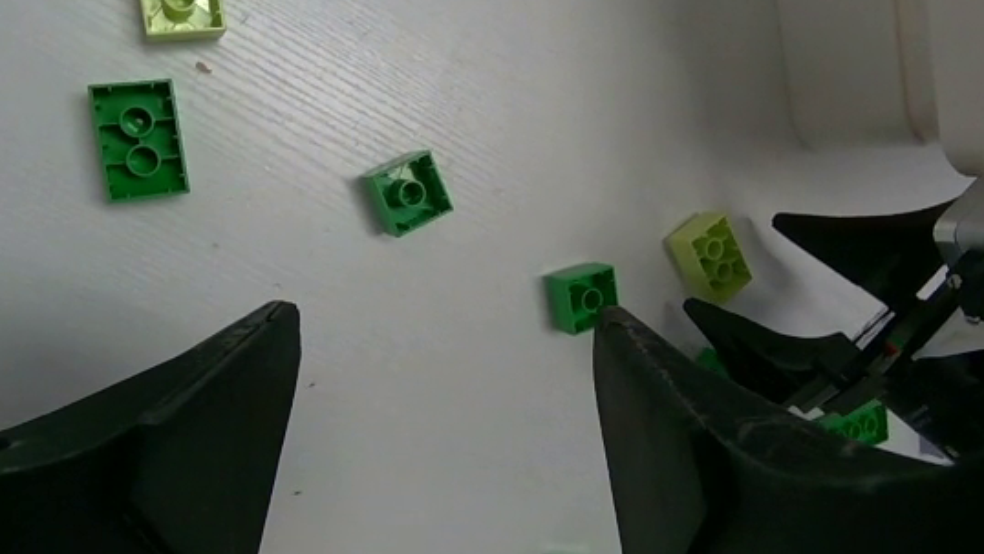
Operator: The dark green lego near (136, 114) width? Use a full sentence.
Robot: Side to side, the width of the dark green lego near (136, 114) is about 3.2 centimeters.
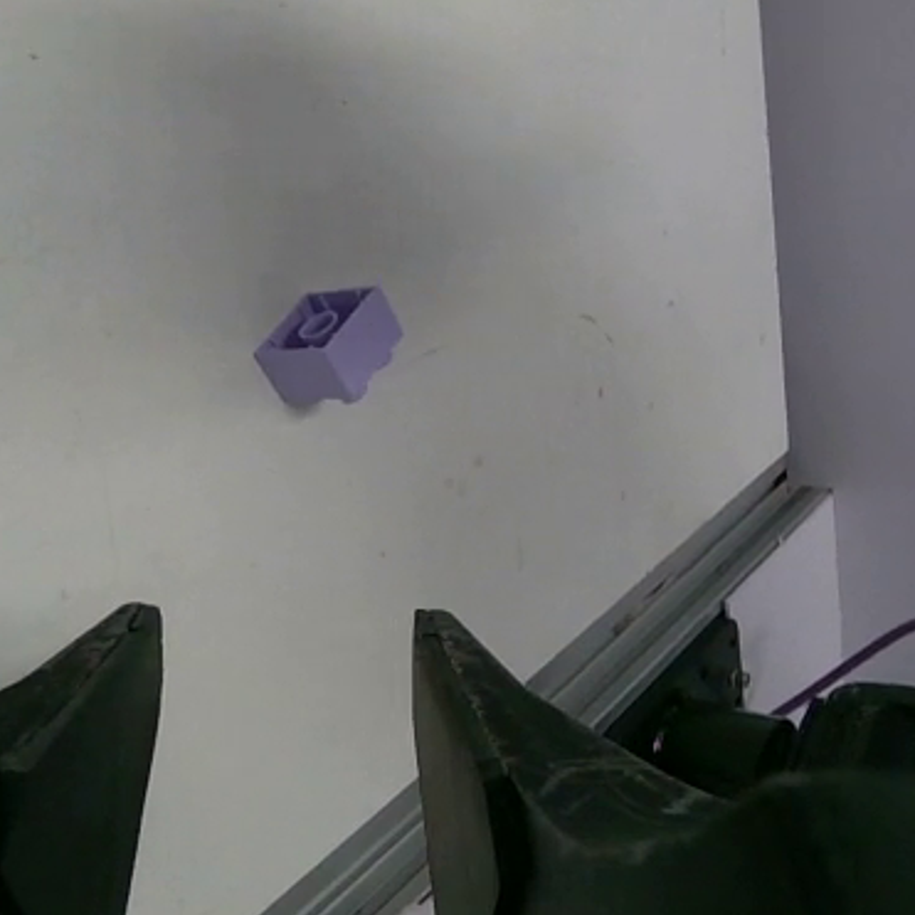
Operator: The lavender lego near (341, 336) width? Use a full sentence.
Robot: Side to side, the width of the lavender lego near (341, 336) is about 4.5 centimeters.
